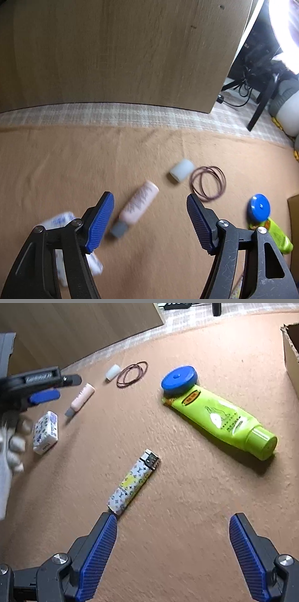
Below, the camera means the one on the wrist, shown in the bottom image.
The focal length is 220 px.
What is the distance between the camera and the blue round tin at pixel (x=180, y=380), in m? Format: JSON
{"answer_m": 0.265}

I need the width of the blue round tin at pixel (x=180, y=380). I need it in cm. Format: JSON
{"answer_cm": 5.0}

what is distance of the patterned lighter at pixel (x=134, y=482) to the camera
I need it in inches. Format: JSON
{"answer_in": 9.5}

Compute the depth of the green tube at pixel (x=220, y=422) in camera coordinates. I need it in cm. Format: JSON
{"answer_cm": 22.1}

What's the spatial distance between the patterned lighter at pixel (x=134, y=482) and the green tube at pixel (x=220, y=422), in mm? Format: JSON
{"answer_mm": 115}

